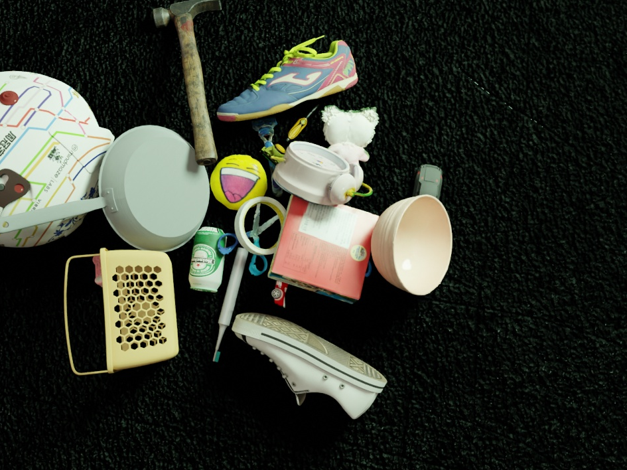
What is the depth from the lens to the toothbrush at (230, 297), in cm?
98.7
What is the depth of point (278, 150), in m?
1.01
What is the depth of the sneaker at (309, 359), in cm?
93.3
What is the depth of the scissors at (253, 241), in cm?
98.4
